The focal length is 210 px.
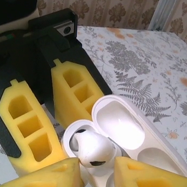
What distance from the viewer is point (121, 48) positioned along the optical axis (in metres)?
0.579

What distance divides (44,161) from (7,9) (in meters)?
0.073

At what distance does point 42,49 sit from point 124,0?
67.2cm

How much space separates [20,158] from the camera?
0.100 metres

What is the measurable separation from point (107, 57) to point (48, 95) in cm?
39.6

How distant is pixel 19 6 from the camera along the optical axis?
99 mm

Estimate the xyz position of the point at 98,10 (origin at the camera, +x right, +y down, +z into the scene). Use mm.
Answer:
(16, -281, 705)

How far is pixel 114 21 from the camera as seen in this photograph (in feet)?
2.484

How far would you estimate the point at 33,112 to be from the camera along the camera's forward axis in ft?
0.354

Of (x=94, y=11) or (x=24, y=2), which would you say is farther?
(x=94, y=11)

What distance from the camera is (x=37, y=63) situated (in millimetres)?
138

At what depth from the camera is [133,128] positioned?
3.92 inches

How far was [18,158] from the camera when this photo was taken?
0.099 metres

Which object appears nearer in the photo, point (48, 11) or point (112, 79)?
point (112, 79)

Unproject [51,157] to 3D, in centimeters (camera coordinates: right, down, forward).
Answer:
(-2.1, 3.1, 10.4)

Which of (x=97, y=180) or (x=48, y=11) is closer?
(x=97, y=180)

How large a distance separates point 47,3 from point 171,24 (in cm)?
45.1
